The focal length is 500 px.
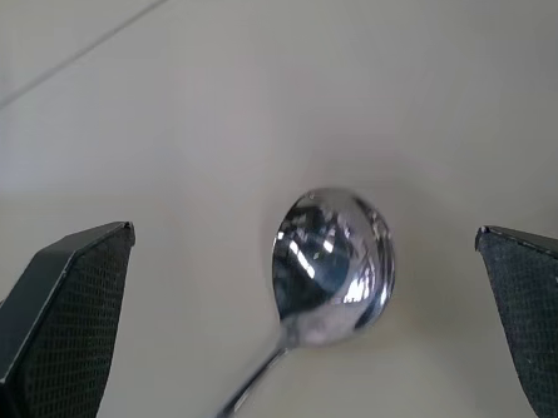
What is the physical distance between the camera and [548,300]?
84 mm

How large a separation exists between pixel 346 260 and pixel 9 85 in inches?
9.99

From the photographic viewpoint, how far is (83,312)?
7.2cm

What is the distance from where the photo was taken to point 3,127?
10.72 inches

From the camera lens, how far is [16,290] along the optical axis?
65 mm

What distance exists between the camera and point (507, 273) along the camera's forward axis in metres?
0.096

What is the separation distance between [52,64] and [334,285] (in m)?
0.229

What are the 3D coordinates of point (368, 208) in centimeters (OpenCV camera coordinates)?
(2.5, 0.0, 14.4)

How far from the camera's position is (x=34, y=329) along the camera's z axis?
5.9cm

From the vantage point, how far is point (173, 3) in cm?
25.2

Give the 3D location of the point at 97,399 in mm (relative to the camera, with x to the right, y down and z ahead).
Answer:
(-29, 30, 76)

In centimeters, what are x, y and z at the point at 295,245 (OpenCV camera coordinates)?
(0.4, 1.1, 14.4)

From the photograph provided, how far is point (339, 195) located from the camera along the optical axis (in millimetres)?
147

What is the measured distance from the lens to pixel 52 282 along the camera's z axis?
0.067 meters

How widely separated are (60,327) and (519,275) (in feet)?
0.253
